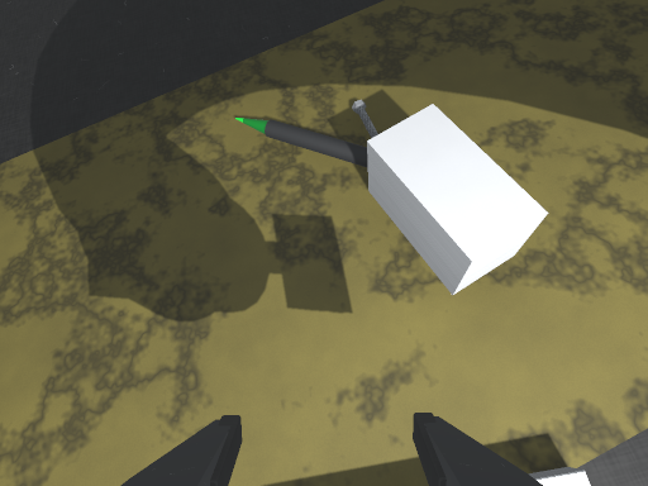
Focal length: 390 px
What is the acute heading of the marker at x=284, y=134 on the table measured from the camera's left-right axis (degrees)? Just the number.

25

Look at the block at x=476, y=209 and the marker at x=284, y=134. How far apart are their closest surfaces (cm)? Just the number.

0.4

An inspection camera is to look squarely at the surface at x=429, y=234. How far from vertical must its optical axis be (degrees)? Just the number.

90

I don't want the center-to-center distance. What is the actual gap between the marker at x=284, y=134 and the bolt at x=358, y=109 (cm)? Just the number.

0.7

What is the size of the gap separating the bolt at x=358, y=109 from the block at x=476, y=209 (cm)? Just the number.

2.6

